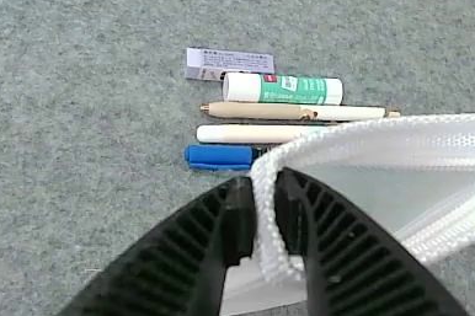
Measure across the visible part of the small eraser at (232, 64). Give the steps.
Physical size ≈ 5.5 cm
Edge pixels: (186, 64), (273, 64)
Size in the image = 273 - 186 = 87 px
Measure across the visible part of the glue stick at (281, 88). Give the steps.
Physical size ≈ 7.8 cm
Edge pixels: (221, 86), (342, 91)
Size in the image = √((342 - 221)² + (91 - 86)²) = 121 px
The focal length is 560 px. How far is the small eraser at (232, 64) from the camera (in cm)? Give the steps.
Distance = focal length · physical size / size in the image = 560 · 5.5 / 87 = 35.4 cm
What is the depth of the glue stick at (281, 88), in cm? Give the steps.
Distance = focal length · physical size / size in the image = 560 · 7.8 / 121 = 36.1 cm
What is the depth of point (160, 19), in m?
0.35
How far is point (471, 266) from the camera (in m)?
0.34
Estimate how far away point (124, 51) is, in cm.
33.4
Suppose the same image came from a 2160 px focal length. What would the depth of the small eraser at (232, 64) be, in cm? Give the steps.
Distance = focal length · physical size / size in the image = 2160 · 5.5 / 87 = 136.6 cm
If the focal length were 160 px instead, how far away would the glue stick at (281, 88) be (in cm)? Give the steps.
Distance = focal length · physical size / size in the image = 160 · 7.8 / 121 = 10.3 cm
